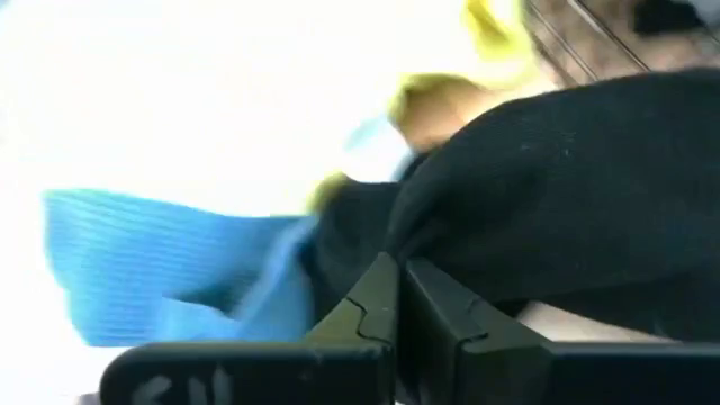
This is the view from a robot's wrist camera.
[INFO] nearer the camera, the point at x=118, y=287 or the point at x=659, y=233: The point at x=659, y=233.
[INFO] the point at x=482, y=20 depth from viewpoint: 0.182 m.
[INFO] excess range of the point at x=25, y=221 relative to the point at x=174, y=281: 0.133 m.
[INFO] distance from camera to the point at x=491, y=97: 0.194 m.
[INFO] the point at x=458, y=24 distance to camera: 0.184 m.
